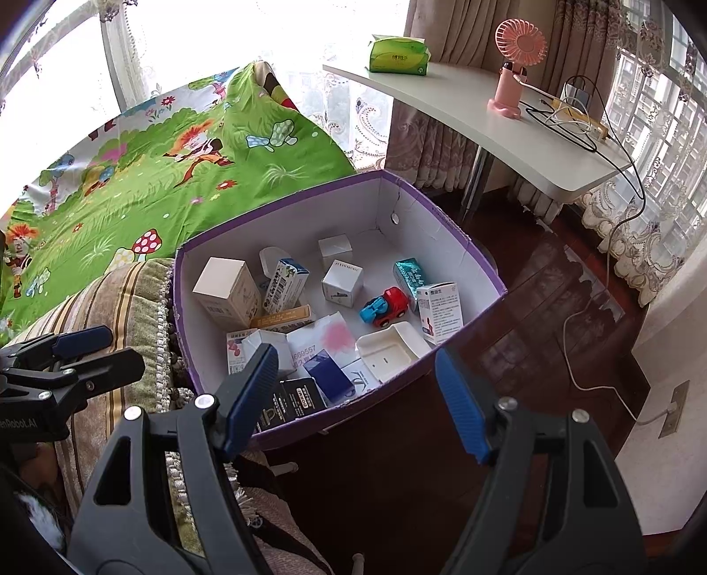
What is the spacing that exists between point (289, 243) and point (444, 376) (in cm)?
31.9

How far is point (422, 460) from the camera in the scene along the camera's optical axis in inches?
26.21

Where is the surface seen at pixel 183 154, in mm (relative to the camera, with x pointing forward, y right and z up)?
(459, -379, 261)

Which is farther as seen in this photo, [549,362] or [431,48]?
[549,362]

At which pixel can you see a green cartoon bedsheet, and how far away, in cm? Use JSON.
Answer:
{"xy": [177, 168], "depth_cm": 41.9}

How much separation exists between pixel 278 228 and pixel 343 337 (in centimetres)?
16.6

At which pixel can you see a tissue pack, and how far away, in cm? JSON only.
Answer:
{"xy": [398, 55], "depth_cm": 44.2}

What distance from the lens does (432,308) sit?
11.86 inches

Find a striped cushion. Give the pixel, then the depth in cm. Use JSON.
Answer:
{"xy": [124, 301], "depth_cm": 17.8}

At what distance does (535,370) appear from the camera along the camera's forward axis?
2.607 ft

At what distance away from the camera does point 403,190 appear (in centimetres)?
35.5

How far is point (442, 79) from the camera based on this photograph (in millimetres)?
483

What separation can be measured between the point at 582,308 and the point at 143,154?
1.731 m

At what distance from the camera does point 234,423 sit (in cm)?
6.4

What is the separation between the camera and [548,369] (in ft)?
2.585

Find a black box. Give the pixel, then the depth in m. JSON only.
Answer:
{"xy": [295, 400], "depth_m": 0.222}

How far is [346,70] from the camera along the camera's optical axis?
492 millimetres

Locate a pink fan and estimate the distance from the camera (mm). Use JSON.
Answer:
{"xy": [515, 67], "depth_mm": 291}

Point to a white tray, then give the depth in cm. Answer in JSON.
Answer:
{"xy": [389, 350], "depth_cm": 29.6}

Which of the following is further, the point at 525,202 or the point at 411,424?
the point at 525,202

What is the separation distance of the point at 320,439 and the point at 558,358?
91.4 cm

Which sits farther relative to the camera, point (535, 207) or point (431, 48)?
point (535, 207)

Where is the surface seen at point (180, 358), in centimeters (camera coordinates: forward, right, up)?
(19.9, -15.9, -7.5)
